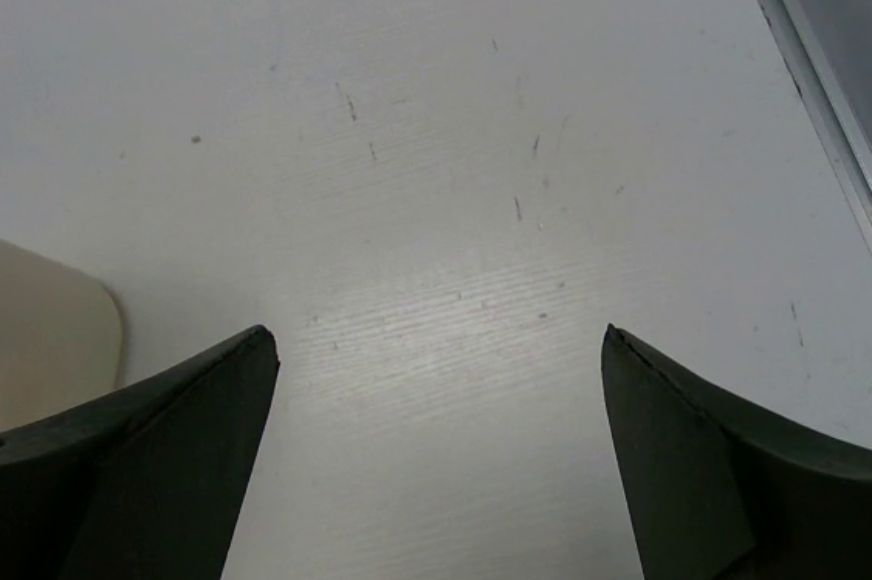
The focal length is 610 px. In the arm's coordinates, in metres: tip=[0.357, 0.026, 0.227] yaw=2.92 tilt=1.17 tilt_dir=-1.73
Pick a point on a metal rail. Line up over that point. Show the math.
Metal rail: pixel (835, 158)
Where the gripper would land: (504, 404)
Gap right in the picture ≈ 0.205 m
Gap up in the picture ≈ 0.149 m
Picture right, in the arm's axes = (cos(yaw), sin(yaw)) = (cos(2.92), sin(2.92)) = (-0.976, 0.220)
Picture up, in the arm's axes = (-sin(yaw), cos(yaw)) = (-0.220, -0.976)
Move = gap right × picture right + gap up × picture up = 0.205 × (-0.976, 0.220) + 0.149 × (-0.220, -0.976) = (-0.233, -0.100) m
Goal = tip + move = (0.357, 0.026) + (-0.233, -0.100) = (0.124, -0.074) m
Distance to move = √((-0.233)² + (-0.100)²) = 0.254 m
Lined up before moving (within 0.02 m)? 0.254 ≥ 0.02, so no
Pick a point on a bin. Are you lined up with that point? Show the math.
Bin: pixel (30, 336)
Where the gripper would land: (504, 404)
Gap right in the picture ≈ -0.236 m
Gap up in the picture ≈ 0.028 m
Picture right, in the arm's axes = (cos(yaw), sin(yaw)) = (cos(2.92), sin(2.92)) = (-0.976, 0.220)
Picture up, in the arm's axes = (-sin(yaw), cos(yaw)) = (-0.220, -0.976)
Move = gap right × picture right + gap up × picture up = -0.236 × (-0.976, 0.220) + 0.028 × (-0.220, -0.976) = (0.224, -0.079) m
Goal = tip + move = (0.357, 0.026) + (0.224, -0.079) = (0.581, -0.053) m
Distance to move = √(0.224² + (-0.079)²) = 0.238 m
Lined up (within 0.02 m)? 0.238 ≥ 0.02, so no
